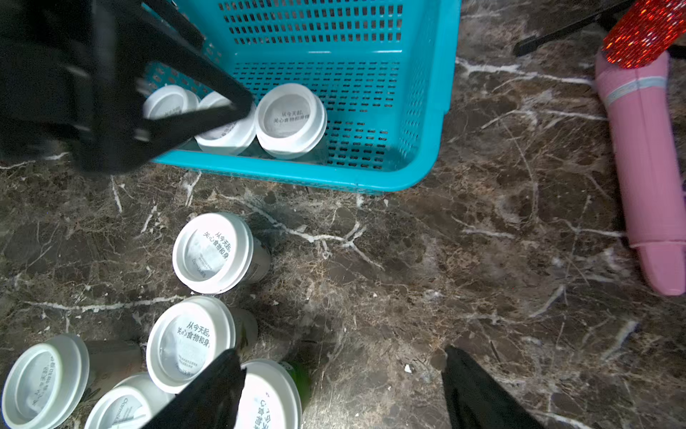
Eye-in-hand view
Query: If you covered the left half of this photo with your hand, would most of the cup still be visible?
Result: No
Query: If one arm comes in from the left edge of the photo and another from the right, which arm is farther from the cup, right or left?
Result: Right
